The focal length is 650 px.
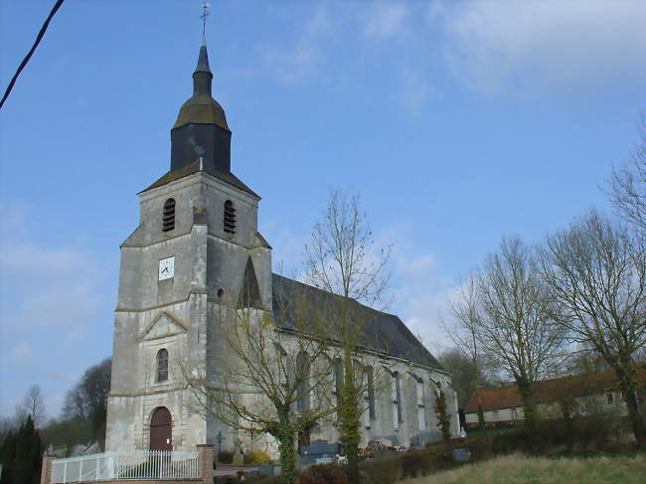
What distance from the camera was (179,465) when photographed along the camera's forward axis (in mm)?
19219

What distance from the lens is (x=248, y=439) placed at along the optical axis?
1040 inches

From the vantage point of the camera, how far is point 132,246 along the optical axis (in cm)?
2964

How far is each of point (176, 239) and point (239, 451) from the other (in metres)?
9.56

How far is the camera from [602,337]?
2192cm

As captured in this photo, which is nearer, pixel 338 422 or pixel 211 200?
pixel 338 422

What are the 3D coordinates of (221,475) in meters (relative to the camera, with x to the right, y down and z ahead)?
(-3.19, 7.31, 20.22)

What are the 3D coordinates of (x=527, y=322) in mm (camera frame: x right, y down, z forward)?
(8751, 3449, 27688)

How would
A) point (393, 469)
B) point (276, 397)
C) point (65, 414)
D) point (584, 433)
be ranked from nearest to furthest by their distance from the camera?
1. point (276, 397)
2. point (393, 469)
3. point (584, 433)
4. point (65, 414)

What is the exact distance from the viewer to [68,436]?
202 ft

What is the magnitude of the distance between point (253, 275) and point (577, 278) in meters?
13.9

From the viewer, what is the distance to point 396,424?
35938mm

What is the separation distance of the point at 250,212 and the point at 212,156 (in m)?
3.25

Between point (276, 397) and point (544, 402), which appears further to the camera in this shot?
point (544, 402)

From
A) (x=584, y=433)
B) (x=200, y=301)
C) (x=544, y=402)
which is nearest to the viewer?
(x=584, y=433)

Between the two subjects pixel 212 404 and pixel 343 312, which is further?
pixel 212 404

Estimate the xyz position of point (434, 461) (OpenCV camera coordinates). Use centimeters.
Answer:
(360, 707, 2080)

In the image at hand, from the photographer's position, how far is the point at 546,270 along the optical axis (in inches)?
984

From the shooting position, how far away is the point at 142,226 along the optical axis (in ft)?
99.5

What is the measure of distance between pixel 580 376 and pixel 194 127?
2003 centimetres

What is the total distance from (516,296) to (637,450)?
937cm

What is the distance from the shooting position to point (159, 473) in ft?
63.3

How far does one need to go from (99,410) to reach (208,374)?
1170 inches
